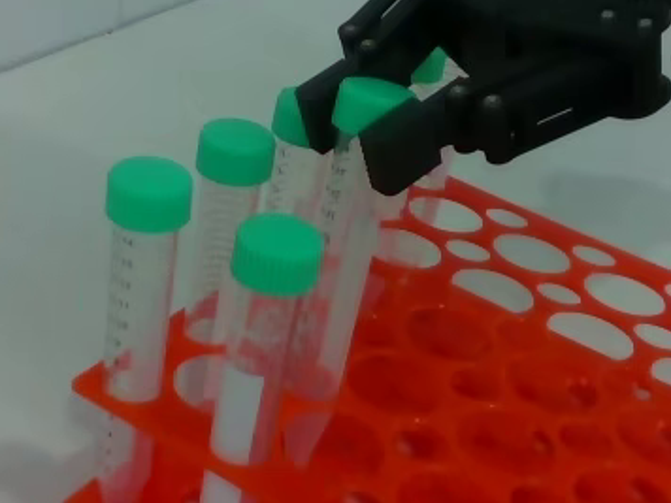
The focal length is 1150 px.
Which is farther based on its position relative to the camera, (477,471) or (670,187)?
(670,187)

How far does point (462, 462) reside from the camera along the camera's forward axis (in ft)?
0.995

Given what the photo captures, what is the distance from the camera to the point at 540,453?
0.320 meters

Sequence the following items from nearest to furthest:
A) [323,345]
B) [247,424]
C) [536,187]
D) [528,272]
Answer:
1. [247,424]
2. [323,345]
3. [528,272]
4. [536,187]

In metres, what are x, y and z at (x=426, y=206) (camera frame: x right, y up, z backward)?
(0.035, 0.017, -0.437)

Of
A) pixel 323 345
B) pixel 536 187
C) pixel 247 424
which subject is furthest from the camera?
pixel 536 187

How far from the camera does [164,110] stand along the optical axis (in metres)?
0.572

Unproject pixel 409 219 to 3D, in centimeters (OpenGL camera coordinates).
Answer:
(2.7, 1.2, -42.1)

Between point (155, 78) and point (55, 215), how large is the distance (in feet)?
0.508

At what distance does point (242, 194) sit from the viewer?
30.2 cm

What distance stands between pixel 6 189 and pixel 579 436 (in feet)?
0.873

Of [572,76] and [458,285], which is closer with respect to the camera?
[572,76]

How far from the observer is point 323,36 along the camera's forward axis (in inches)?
27.70

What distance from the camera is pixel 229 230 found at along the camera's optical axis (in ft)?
1.016

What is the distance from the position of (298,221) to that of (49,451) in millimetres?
138

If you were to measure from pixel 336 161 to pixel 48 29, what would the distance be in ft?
1.079

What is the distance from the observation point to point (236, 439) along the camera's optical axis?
0.282 meters

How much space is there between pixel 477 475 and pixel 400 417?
0.029 meters

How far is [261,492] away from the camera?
278 mm

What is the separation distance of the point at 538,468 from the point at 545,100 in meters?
0.099

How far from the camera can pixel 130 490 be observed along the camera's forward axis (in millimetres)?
319

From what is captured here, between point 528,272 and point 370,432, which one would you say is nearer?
point 370,432

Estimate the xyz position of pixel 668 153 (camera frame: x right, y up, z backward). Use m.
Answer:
(0.187, 0.055, -0.654)
